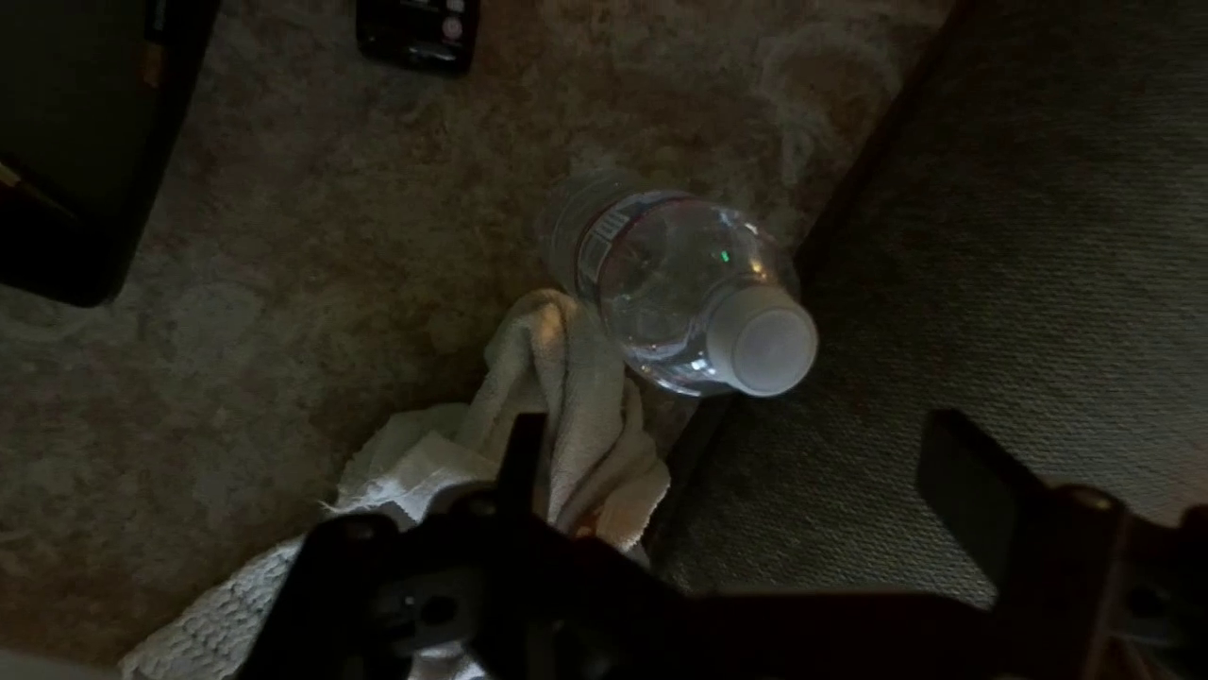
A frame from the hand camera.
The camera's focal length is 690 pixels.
A grasp on the white cap requires a jaw opening of about 0.030 meters.
From the lens, the white cap is about 0.183 meters away.
